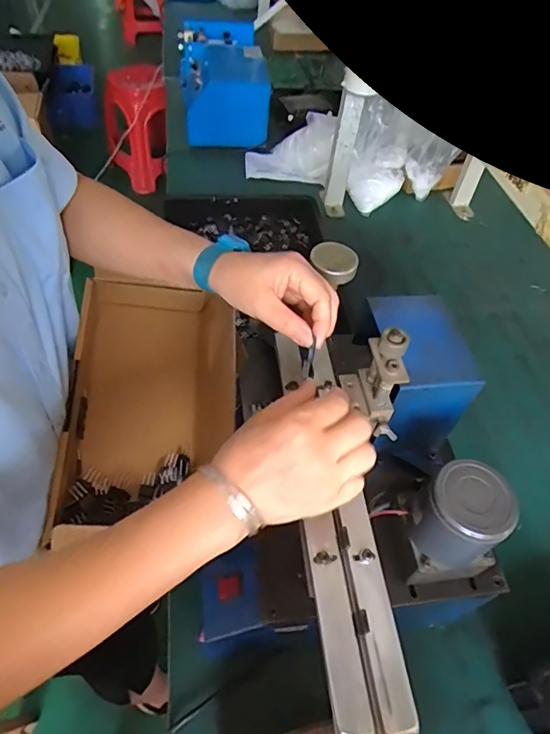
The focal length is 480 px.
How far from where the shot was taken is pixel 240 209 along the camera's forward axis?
1.177 meters

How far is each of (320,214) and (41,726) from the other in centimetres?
138.4

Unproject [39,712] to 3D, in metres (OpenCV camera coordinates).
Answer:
(-0.539, 0.789, 1.096)

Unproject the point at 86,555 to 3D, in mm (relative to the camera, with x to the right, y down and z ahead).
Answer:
(-111, 111, 284)

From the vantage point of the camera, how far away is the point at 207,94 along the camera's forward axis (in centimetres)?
134.1

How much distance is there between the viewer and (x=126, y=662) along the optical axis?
0.842 metres

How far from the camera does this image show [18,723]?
1037 mm

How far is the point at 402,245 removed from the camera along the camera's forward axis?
1250 millimetres

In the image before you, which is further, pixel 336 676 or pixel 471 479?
pixel 471 479

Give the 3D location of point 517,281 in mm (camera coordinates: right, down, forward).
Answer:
(629, -222, 1244)

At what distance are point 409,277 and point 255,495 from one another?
0.906 metres

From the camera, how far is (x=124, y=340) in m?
0.637

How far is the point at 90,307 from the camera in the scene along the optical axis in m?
0.618

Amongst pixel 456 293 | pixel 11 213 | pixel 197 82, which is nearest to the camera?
pixel 11 213

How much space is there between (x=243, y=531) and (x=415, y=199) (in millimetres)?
1262

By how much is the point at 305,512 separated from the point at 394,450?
278 mm

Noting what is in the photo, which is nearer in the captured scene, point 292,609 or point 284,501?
point 284,501

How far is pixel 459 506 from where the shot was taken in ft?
1.397

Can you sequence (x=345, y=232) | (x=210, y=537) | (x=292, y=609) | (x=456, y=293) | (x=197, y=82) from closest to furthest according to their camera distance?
(x=210, y=537) < (x=292, y=609) < (x=456, y=293) < (x=345, y=232) < (x=197, y=82)

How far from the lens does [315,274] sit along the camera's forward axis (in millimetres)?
428

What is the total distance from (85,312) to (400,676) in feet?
1.690

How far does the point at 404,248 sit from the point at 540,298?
14.02 inches

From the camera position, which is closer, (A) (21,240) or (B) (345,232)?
(A) (21,240)
